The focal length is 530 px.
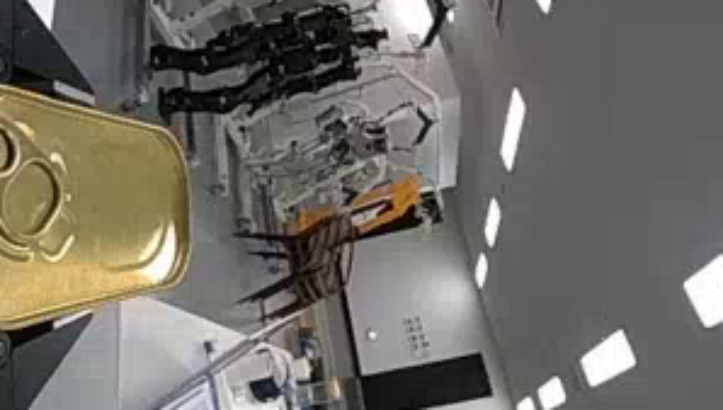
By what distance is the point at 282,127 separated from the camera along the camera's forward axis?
513.4cm

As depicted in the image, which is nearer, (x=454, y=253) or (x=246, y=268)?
(x=246, y=268)

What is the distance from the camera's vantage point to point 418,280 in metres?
7.327

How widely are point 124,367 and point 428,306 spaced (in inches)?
269.50

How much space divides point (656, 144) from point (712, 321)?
3.357ft

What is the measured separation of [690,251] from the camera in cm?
315.1

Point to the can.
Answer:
[81, 209]

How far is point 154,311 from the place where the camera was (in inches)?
33.63

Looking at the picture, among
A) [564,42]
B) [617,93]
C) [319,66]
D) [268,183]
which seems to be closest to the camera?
[319,66]

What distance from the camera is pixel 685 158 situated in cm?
301.3

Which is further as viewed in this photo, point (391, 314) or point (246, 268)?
point (391, 314)

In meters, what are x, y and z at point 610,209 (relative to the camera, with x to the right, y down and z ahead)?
(1.774, 0.034, 3.961)

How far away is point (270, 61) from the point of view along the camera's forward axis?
2936 mm

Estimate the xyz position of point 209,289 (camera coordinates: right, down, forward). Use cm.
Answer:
(-95.9, 53.6, 325.2)

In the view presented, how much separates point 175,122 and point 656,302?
3.329 m

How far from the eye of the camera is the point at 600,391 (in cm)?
484.0

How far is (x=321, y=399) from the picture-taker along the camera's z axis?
66.97 inches

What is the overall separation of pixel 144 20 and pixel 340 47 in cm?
114.6
